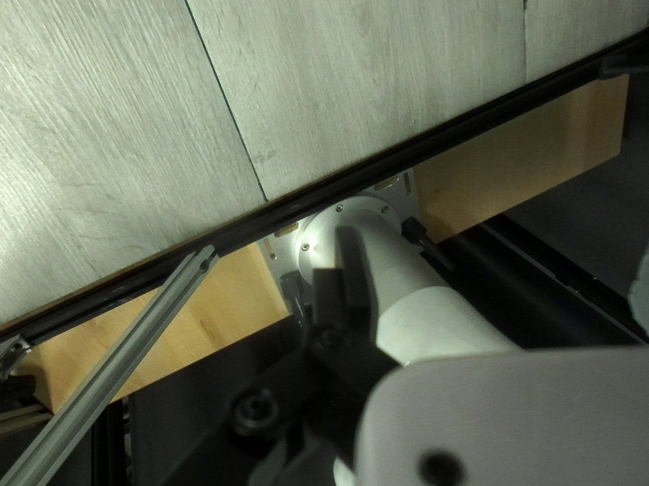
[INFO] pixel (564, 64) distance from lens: 0.539 metres.
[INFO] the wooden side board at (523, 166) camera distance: 0.598 metres.
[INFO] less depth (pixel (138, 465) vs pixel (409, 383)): Pixel (409, 383).
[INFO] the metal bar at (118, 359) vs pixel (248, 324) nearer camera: The metal bar at (118, 359).
